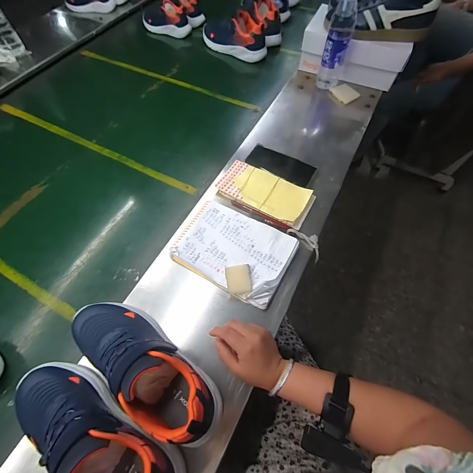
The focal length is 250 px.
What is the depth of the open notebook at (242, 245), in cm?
49.0
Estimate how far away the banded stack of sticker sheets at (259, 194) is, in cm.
56.0
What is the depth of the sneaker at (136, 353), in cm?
35.3
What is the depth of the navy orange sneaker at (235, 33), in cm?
86.5
